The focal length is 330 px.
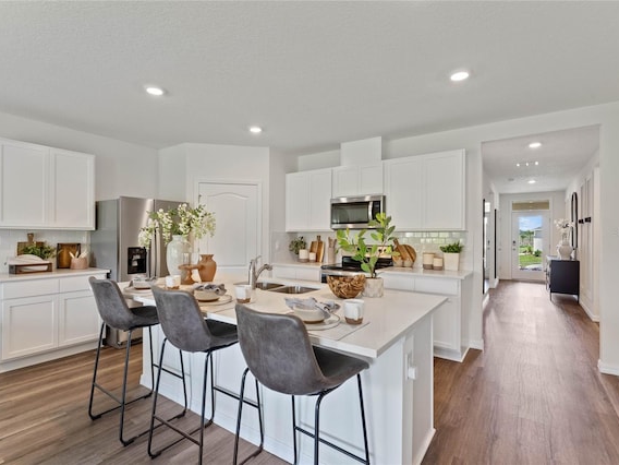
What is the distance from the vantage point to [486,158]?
16.8 ft

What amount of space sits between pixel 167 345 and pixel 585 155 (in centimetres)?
610

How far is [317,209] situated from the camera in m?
4.60

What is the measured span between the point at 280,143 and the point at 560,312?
17.4ft

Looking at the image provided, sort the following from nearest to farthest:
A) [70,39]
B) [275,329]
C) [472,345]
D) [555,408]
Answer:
[275,329]
[70,39]
[555,408]
[472,345]

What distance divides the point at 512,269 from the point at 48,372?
34.0 feet

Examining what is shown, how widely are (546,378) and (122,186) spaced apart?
524cm

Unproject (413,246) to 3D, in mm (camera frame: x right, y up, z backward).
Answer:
(1317, -172, -4200)

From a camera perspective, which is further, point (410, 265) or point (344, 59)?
point (410, 265)

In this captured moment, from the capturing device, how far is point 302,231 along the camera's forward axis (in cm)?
491

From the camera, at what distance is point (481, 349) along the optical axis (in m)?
3.72

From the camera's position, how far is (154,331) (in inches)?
104

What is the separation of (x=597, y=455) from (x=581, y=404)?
681 millimetres

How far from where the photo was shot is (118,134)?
160 inches

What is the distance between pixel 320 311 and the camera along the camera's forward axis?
1600mm

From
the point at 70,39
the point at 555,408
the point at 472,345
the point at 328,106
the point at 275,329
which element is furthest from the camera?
the point at 472,345

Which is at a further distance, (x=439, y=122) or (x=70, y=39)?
(x=439, y=122)

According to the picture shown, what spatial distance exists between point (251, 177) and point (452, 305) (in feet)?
9.88

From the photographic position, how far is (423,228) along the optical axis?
383 centimetres

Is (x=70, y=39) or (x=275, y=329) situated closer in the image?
(x=275, y=329)

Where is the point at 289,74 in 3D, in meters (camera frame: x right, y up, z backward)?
(-0.16, 1.20, -2.51)

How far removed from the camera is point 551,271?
21.3 ft

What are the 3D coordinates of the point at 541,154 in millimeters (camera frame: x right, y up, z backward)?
(3345, 1127, -4827)
